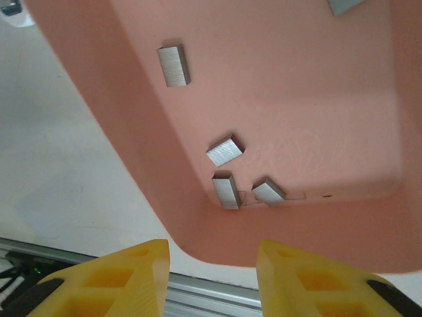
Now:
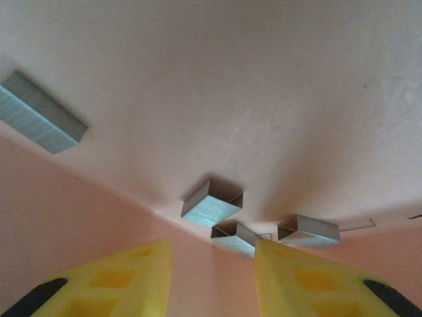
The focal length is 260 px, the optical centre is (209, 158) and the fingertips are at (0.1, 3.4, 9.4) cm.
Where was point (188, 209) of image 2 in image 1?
[213, 147]
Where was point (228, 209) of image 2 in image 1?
[235, 152]
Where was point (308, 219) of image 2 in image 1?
[272, 183]
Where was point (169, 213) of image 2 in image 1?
[197, 150]
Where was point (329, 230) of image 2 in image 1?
[280, 195]
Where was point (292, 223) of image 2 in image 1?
[262, 184]
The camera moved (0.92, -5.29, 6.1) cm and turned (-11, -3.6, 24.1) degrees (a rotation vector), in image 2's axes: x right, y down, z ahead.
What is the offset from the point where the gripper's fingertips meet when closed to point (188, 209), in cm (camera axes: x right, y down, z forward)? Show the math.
In image 1: (213, 147)
Lens distortion: small
Corrected for the turn = (213, 147) rotated by (11, 3.6, -24.1) degrees = (214, 93)
Shift in y = 93 − 209 = -116 px
Pixels from centre = 93 − 158 = -65 px
Depth = (focal length × move down − pixels from centre × move ahead) / shift = (260 × (-5.29) − (-65) × 6.1) / (-116) = (-1375.4 − (-396.5)) / (-116) = -978.9 / (-116) = 8.4 cm
Right of the camera = (x − centre x) × depth / focal length = (188 − 209) × 8.4 / 260 = -0.7 cm
Down from the camera = (y − centre y) × depth / focal length = (209 − 158) × 8.4 / 260 = 1.6 cm
Offset = (right, down, depth) − fingertips = (-0.7, 1.6, 8.4) − (0.1, 3.4, 9.4) = (-0.8, -1.8, -1.0) cm
Between the fingers? no
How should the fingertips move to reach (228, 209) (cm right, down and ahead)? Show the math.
In image 1: (235, 152)
Lens distortion: small
Corrected for the turn = (235, 152) rotated by (11, 3.6, -24.1) degrees = (237, 88)
Shift in y = 88 − 209 = -121 px
Pixels from centre = 88 − 158 = -70 px
Depth = (focal length × move down − pixels from centre × move ahead) / shift = (260 × (-5.29) − (-70) × 6.1) / (-121) = (-1375.4 − (-427)) / (-121) = -948.4 / (-121) = 7.8 cm
Right of the camera = (x − centre x) × depth / focal length = (228 − 209) × 7.8 / 260 = 0.6 cm
Down from the camera = (y − centre y) × depth / focal length = (209 − 158) × 7.8 / 260 = 1.5 cm
Offset = (right, down, depth) − fingertips = (0.6, 1.5, 7.8) − (0.1, 3.4, 9.4) = (0.5, -1.9, -1.6) cm
Between the fingers? no
